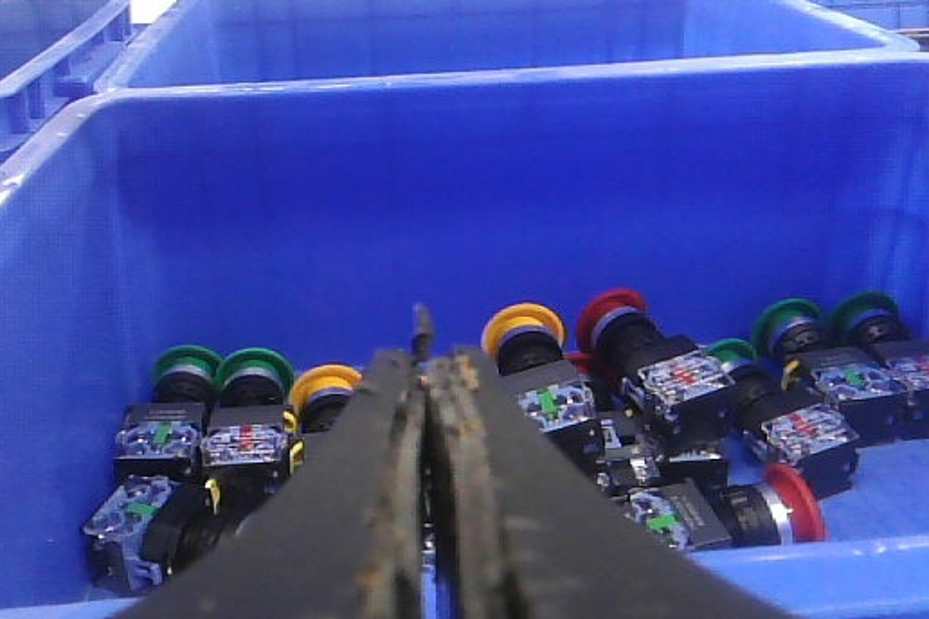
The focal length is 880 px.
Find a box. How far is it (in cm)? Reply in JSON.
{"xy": [611, 17], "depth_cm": 74.1}
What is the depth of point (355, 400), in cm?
9.8
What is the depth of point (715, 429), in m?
0.380
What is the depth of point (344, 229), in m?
0.440
